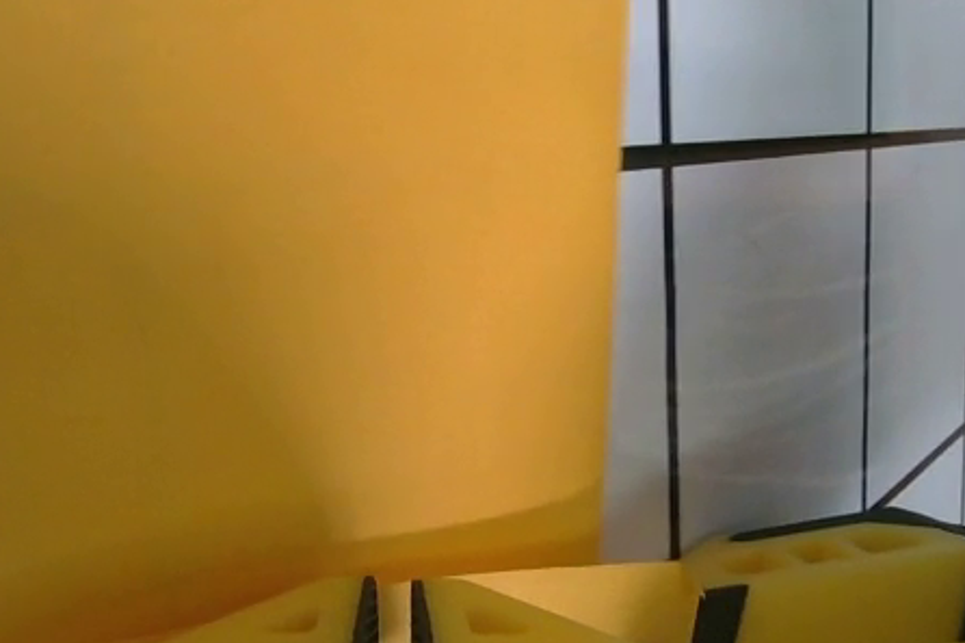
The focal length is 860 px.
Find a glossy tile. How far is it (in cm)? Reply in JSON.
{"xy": [918, 282], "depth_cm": 25.0}
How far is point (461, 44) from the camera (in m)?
0.109
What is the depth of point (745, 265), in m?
0.170
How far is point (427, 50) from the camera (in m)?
0.105
